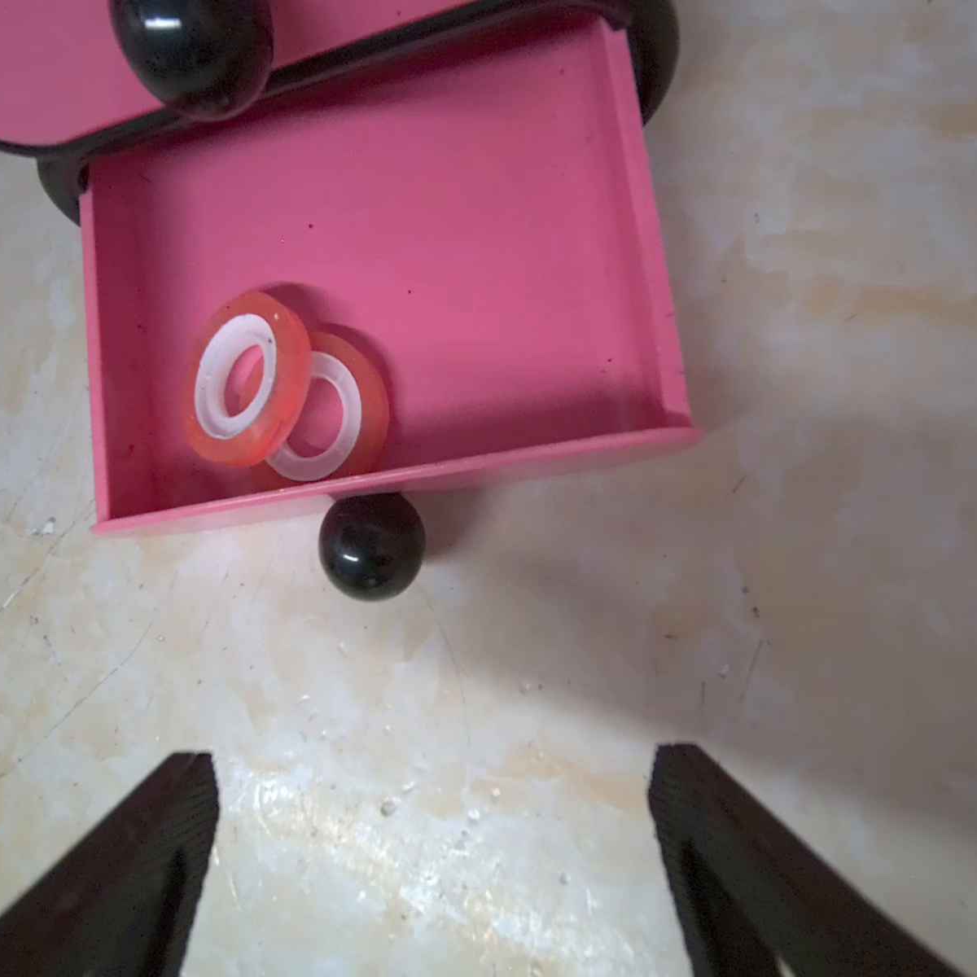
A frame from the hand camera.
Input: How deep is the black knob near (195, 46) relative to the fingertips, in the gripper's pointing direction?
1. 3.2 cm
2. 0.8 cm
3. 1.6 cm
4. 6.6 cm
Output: 4. 6.6 cm
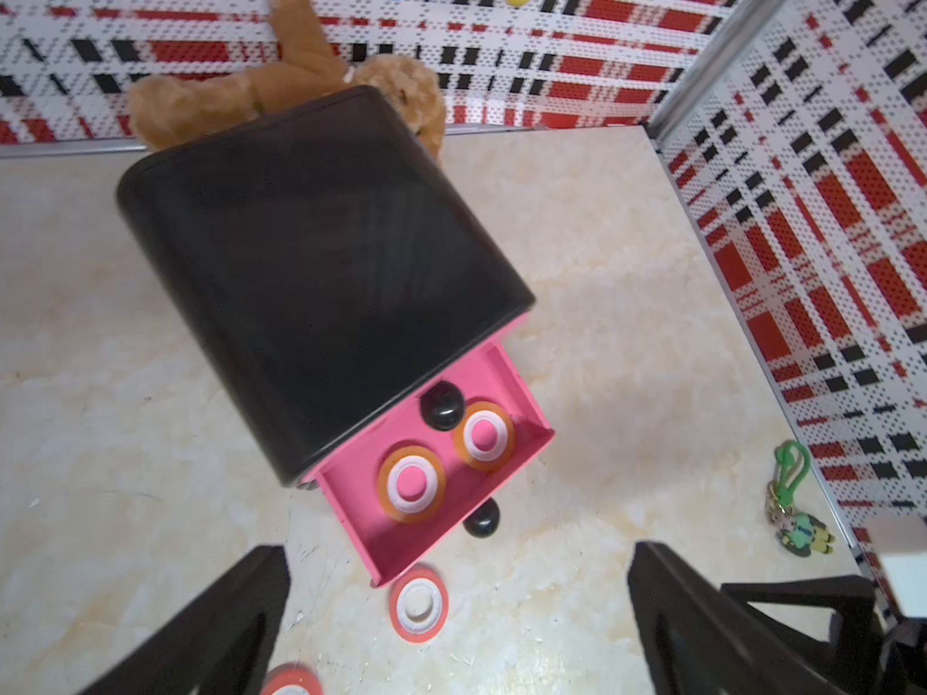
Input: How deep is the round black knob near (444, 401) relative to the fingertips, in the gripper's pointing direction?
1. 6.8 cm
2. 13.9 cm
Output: 2. 13.9 cm
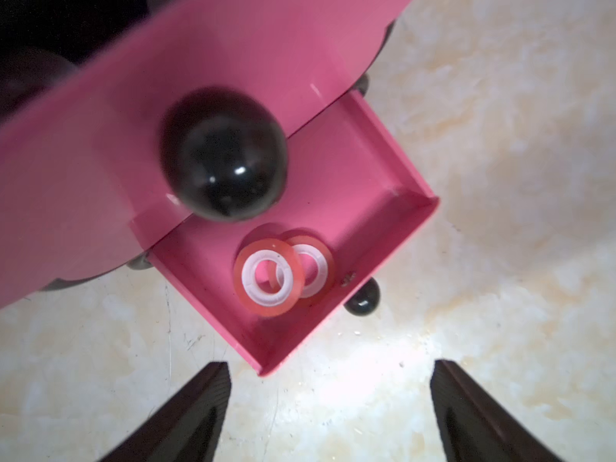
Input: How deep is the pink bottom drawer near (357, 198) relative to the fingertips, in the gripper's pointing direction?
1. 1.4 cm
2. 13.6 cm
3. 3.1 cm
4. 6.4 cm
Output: 2. 13.6 cm
